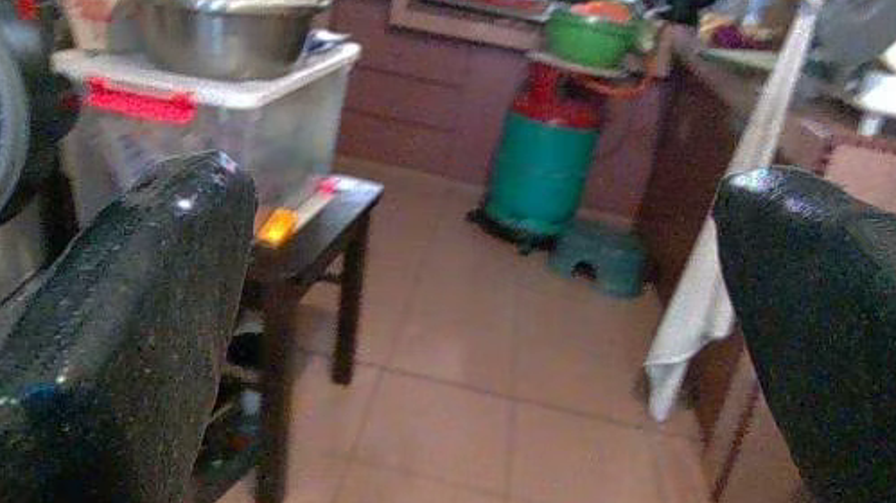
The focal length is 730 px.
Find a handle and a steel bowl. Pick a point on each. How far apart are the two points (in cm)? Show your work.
Handle: pixel (173, 110), depth ~ 88.7 cm
Steel bowl: pixel (209, 35), depth ~ 90.8 cm
Difference in the image plane ~ 10.3 cm
Depth difference = 90.8 - 88.7 = 2.1 cm
Total distance = sqrt(difference in the image plane**2 + depth difference**2) = sqrt(10.3**2 + 2.1**2) = 10.5 cm
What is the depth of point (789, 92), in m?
1.179
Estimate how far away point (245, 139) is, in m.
0.894
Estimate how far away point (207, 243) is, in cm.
8.0
